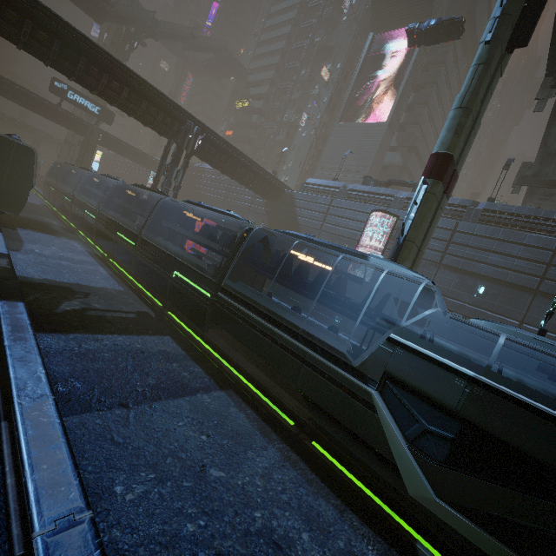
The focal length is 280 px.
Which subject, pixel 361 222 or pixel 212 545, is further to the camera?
pixel 361 222

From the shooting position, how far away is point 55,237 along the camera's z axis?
22141 mm

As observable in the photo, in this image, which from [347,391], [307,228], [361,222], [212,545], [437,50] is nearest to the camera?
[212,545]

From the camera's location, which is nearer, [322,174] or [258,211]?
[258,211]

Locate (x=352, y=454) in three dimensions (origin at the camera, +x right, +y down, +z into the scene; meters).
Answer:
(1.97, 4.69, 7.37)

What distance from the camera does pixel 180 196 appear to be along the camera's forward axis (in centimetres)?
4962

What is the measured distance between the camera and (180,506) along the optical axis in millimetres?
5406

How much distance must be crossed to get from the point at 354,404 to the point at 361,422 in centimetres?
44

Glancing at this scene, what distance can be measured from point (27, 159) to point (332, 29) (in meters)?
59.9

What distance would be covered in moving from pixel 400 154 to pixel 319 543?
45.3 m

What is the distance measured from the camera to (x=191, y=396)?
894 cm

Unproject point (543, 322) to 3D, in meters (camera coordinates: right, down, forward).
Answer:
(9.50, 1.60, 9.95)

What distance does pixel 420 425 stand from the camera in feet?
20.2

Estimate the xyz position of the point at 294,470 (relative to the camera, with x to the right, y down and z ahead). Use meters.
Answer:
(0.46, 5.22, 7.54)

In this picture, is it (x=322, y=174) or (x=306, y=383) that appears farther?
(x=322, y=174)

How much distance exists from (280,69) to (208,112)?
85.2 ft

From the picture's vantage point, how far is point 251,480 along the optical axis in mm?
6652

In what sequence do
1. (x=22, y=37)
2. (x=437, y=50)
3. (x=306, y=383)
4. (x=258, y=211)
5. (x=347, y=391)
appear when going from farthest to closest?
1. (x=437, y=50)
2. (x=258, y=211)
3. (x=22, y=37)
4. (x=306, y=383)
5. (x=347, y=391)

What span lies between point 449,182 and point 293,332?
9.29m

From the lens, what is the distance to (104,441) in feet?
20.2

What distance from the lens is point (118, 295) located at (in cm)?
1512

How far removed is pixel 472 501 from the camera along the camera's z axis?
214 inches

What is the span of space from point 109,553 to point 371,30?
61.0m
